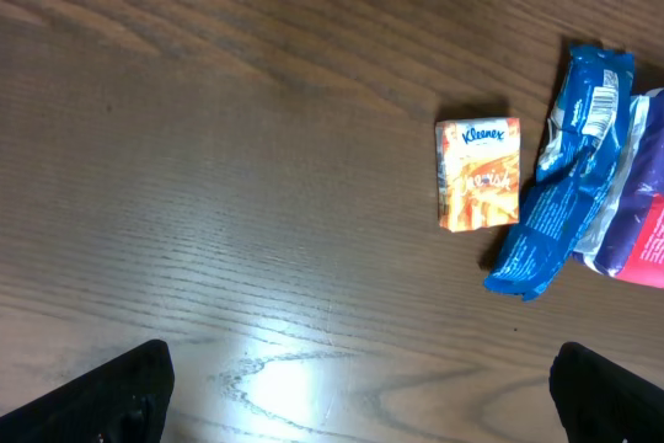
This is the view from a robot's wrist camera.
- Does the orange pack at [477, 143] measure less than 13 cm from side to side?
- yep
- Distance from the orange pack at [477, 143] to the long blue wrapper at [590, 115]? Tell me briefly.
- Just about 8.3 cm.
